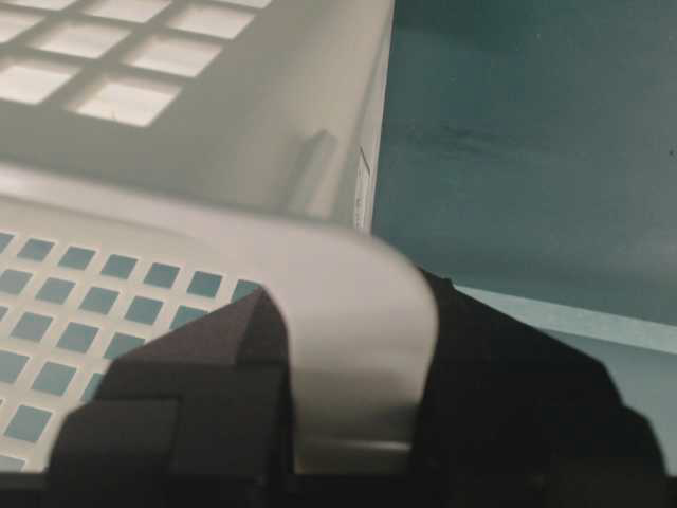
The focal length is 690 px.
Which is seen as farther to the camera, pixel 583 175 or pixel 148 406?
pixel 583 175

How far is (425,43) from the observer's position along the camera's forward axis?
0.190 m

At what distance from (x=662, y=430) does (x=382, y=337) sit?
0.204 m

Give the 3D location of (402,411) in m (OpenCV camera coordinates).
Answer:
(0.011, 0.022, 0.101)

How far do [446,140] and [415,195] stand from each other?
2.1 centimetres

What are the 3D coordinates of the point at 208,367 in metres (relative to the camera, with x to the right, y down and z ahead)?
(-0.018, 0.015, 0.096)

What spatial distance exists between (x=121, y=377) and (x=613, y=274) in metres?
0.173

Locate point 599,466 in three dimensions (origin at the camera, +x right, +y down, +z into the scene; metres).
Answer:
(0.032, 0.025, 0.081)

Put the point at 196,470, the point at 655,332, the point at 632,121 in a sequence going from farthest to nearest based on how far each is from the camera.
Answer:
the point at 655,332
the point at 632,121
the point at 196,470

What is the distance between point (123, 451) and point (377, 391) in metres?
0.037

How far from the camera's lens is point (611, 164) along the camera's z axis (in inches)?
7.76

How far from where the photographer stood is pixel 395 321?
9.3 centimetres

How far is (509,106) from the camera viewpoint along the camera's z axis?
0.637 feet

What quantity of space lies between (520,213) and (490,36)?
0.057m

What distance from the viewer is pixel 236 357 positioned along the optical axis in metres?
0.100

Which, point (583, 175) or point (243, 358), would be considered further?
point (583, 175)

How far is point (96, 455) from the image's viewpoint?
81mm

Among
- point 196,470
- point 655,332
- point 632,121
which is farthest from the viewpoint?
point 655,332

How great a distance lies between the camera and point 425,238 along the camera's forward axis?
0.225 metres

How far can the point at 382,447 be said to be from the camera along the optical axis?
106 millimetres

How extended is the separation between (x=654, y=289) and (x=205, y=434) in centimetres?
18.0

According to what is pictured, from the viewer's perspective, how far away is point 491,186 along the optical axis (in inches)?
8.26

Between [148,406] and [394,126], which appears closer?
[148,406]
